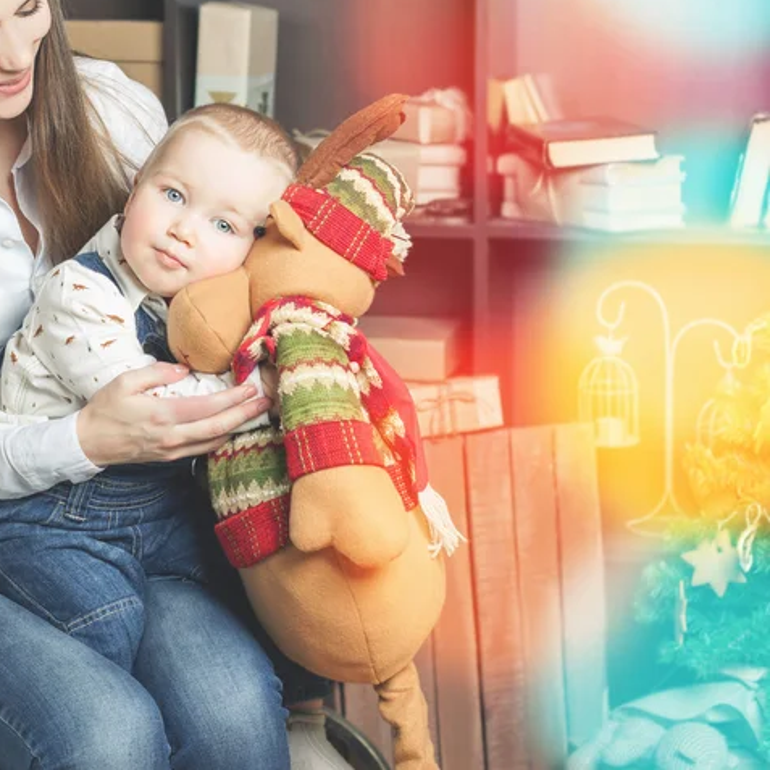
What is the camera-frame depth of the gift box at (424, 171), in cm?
223.8
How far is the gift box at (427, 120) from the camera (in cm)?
223.8
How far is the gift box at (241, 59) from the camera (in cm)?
226.0
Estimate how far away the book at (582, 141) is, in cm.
215.8
